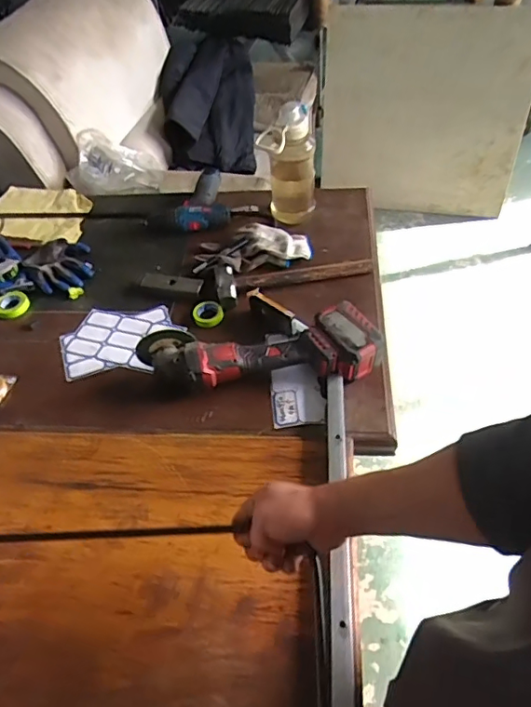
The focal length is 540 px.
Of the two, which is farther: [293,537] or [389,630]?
[389,630]

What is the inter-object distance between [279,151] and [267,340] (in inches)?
15.38

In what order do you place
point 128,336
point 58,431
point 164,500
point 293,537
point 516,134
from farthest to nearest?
point 516,134
point 128,336
point 58,431
point 164,500
point 293,537

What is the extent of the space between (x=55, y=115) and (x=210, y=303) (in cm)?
115.3

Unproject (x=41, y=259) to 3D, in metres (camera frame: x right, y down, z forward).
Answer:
(-0.490, -0.207, 1.177)

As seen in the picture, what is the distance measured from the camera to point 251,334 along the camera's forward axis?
3.315ft

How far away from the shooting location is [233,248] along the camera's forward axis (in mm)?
1127

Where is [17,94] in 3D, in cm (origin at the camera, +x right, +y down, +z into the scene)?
(-79.2, -82.7, 171.7)

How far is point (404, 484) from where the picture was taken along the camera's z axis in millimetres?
533

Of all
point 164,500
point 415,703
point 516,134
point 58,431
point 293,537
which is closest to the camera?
point 415,703

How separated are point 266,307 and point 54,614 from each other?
582 mm

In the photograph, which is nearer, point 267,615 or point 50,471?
point 267,615

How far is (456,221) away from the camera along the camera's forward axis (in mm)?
2201

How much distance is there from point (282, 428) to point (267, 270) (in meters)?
0.371

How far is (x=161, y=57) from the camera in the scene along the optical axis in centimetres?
234.5

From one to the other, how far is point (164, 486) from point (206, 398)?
16.0cm

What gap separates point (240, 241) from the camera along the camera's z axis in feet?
3.717

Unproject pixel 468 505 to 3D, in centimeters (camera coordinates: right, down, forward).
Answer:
(19.3, 14.5, 51.2)

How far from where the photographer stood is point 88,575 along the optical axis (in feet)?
2.396

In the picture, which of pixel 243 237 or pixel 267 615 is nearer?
pixel 267 615

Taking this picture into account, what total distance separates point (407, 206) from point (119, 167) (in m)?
1.330

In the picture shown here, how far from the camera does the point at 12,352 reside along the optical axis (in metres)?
1.006

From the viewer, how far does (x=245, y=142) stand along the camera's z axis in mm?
2143
